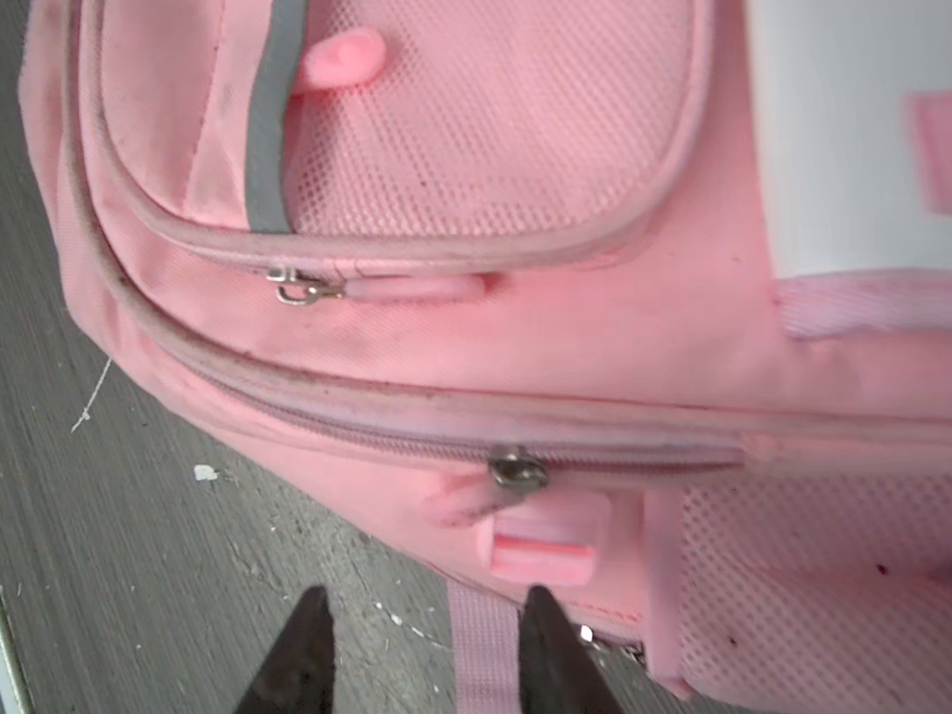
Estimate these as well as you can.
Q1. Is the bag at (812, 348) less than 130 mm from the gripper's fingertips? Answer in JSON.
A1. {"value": true}

